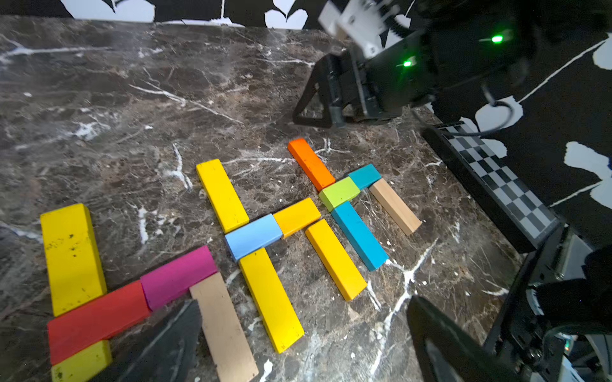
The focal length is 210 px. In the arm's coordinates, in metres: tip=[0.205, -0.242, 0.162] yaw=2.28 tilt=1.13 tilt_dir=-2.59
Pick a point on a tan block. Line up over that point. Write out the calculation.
Tan block: pixel (224, 327)
Spot straight below the gripper: (253, 333)
Gap right in the picture: about -0.029 m
Gap up in the picture: about 0.002 m
Picture right, in the arm's axes = (cos(yaw), sin(yaw)) = (cos(2.28), sin(2.28)) = (-0.651, 0.759)
Picture up, in the arm's axes = (-sin(yaw), cos(yaw)) = (-0.759, -0.651)
Move = gap right * picture right + gap up * picture up = -0.029 * (-0.651, 0.759) + 0.002 * (-0.759, -0.651) = (0.017, -0.023) m
New position = tip + move = (0.205, -0.242) + (0.017, -0.023) = (0.222, -0.265) m
Distance to move = sqrt(0.017^2 + (-0.023)^2) = 0.029 m
Lined up before moving (within 0.02 m)? 0.029 >= 0.02, so no
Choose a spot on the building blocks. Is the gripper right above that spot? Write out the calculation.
Building blocks: pixel (251, 236)
Spot straight below the gripper: (253, 333)
Gap right in the picture: about -0.016 m
Gap up in the picture: about 0.086 m
Picture right, in the arm's axes = (cos(yaw), sin(yaw)) = (cos(2.28), sin(2.28)) = (-0.651, 0.759)
Picture up, in the arm's axes = (-sin(yaw), cos(yaw)) = (-0.759, -0.651)
Move = gap right * picture right + gap up * picture up = -0.016 * (-0.651, 0.759) + 0.086 * (-0.759, -0.651) = (-0.055, -0.068) m
New position = tip + move = (0.205, -0.242) + (-0.055, -0.068) = (0.150, -0.310) m
Distance to move = sqrt((-0.055)^2 + (-0.068)^2) = 0.087 m
Lined up (within 0.02 m)? 0.087 >= 0.02, so no
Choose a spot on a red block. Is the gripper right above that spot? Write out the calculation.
Red block: pixel (95, 319)
Spot straight below the gripper: (253, 333)
Gap right in the picture: about -0.128 m
Gap up in the picture: about 0.006 m
Picture right, in the arm's axes = (cos(yaw), sin(yaw)) = (cos(2.28), sin(2.28)) = (-0.651, 0.759)
Picture up, in the arm's axes = (-sin(yaw), cos(yaw)) = (-0.759, -0.651)
Move = gap right * picture right + gap up * picture up = -0.128 * (-0.651, 0.759) + 0.006 * (-0.759, -0.651) = (0.079, -0.101) m
New position = tip + move = (0.205, -0.242) + (0.079, -0.101) = (0.284, -0.343) m
Distance to move = sqrt(0.079^2 + (-0.101)^2) = 0.128 m
Lined up (within 0.02 m)? 0.128 >= 0.02, so no
